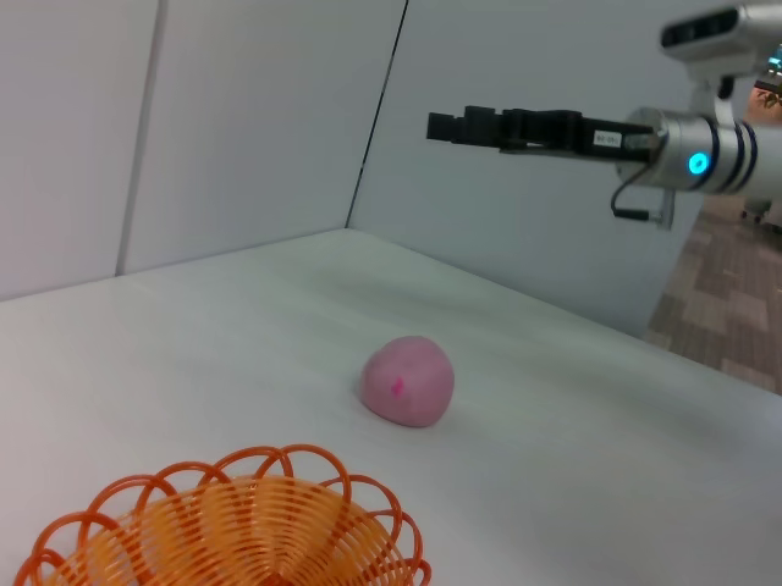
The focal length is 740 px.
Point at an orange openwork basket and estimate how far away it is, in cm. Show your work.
Pixel: (259, 528)
Edges: (66, 515), (408, 515)
Span in pixels = 408 - 66 = 342 px
Actual span ~ 15.5 cm
Distance = focal length * actual span / span in pixels = 740 * 15.5 / 342 = 33.5 cm
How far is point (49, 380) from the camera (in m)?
0.441
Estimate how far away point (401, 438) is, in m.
0.487
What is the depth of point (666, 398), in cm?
68.4
